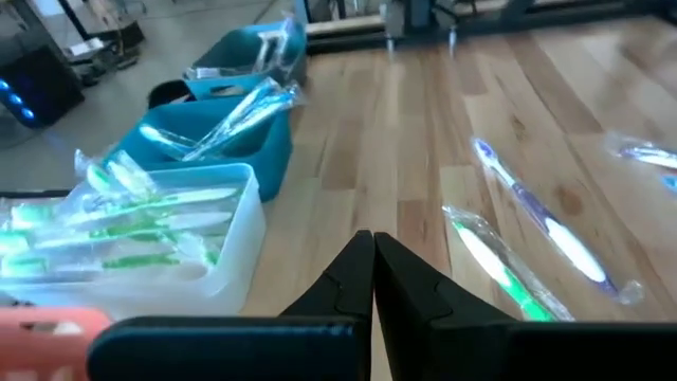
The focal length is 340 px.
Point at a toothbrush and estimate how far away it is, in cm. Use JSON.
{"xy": [565, 239], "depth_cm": 27.2}
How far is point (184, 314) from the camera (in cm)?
27.2
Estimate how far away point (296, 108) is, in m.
0.529
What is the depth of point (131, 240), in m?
0.301
